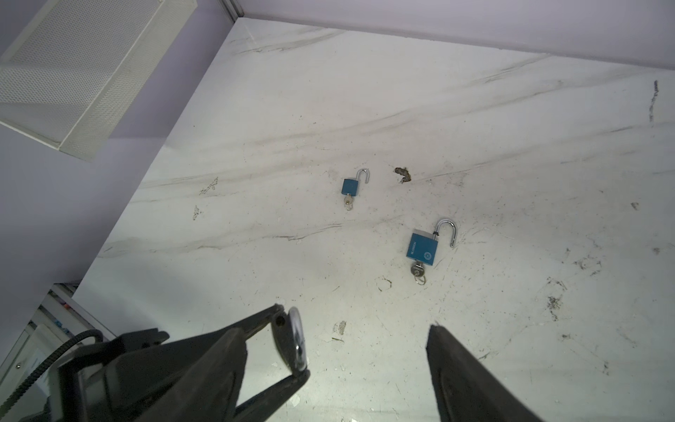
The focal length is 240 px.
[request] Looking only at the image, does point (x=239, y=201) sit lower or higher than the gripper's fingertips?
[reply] higher
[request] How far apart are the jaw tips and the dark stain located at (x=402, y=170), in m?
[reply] 0.344
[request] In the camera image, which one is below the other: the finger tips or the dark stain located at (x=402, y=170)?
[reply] the finger tips
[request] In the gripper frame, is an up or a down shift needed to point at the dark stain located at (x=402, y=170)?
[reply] down
